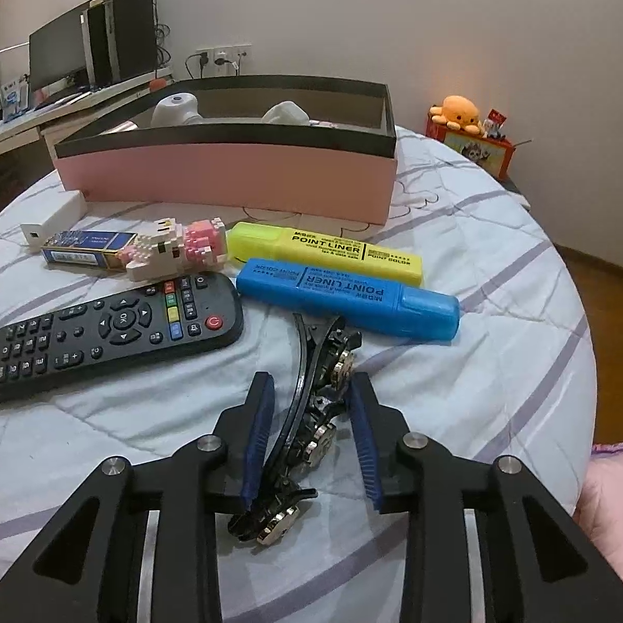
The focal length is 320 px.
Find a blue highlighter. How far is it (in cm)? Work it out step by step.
Pixel: (352, 303)
Opposite edges: (239, 272), (458, 325)
Apparent size = sqrt((458 - 239)^2 + (325 - 272)^2) = 225 px
Real size: about 10.2 cm
Depth = focal length * real size / apparent size = 320 * 10.2 / 225 = 14.5 cm
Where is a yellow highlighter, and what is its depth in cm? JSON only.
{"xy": [331, 251], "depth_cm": 15.7}
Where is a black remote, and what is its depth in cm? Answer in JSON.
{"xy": [112, 332], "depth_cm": 12.1}
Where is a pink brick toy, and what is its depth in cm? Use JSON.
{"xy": [175, 251], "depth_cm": 14.3}
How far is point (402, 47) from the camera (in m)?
0.893
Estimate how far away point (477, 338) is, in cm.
13.5
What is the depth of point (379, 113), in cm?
32.7
